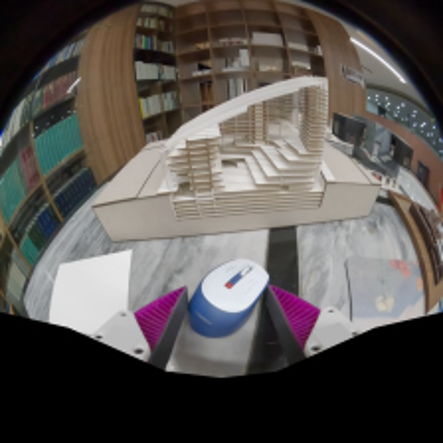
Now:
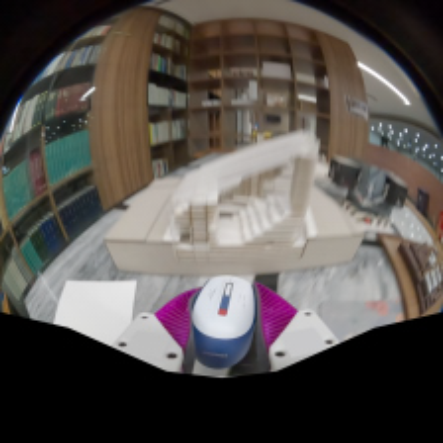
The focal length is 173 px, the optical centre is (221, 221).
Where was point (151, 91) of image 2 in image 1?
[138, 68]
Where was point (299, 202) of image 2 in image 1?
[315, 139]
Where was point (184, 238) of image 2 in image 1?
[183, 187]
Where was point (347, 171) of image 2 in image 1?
[352, 125]
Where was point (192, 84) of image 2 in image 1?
[180, 56]
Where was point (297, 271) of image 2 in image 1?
[315, 224]
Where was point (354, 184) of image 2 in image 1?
[360, 142]
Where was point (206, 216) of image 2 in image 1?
[208, 155]
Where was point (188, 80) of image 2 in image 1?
[176, 53]
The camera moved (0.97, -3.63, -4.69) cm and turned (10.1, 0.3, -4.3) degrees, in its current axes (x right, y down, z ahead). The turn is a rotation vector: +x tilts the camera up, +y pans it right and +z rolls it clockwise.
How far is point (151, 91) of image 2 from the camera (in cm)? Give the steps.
Same point in image 1: (138, 68)
Lens distortion: too large to triangulate
Estimated depth ≈ 145.4 cm
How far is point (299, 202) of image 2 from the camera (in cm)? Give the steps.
Same point in image 1: (315, 139)
Lens distortion: too large to triangulate
Estimated depth ≈ 25.1 cm
